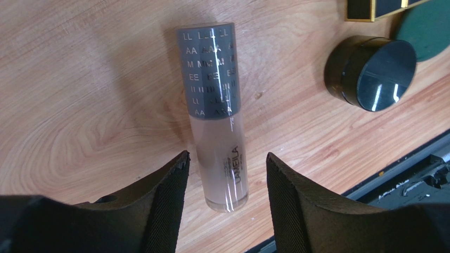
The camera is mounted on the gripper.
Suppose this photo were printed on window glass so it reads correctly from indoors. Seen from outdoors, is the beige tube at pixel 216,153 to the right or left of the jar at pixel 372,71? Right.
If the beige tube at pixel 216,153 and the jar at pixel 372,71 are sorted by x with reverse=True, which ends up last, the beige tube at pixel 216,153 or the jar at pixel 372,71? The beige tube.
